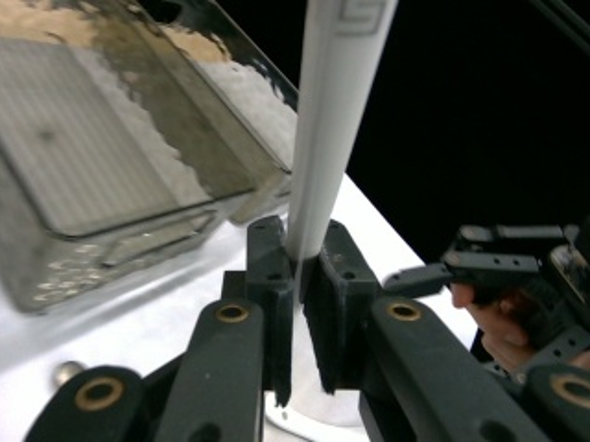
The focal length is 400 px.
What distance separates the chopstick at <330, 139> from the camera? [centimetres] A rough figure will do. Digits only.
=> 6
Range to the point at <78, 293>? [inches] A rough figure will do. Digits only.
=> 9
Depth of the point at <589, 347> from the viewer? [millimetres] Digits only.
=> 209
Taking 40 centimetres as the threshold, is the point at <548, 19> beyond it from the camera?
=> Yes
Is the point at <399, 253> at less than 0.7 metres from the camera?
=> Yes
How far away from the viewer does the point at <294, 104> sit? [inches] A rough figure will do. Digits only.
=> 19
